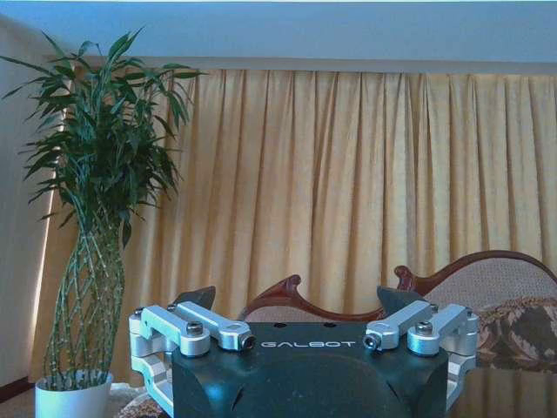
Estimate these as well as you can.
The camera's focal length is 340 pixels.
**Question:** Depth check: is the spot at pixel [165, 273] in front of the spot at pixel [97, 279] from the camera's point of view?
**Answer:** No

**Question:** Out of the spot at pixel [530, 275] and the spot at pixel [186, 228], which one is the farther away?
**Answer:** The spot at pixel [186, 228]

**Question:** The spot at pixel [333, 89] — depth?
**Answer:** ~249 cm

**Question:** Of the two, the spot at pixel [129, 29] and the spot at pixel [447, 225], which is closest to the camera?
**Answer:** The spot at pixel [129, 29]

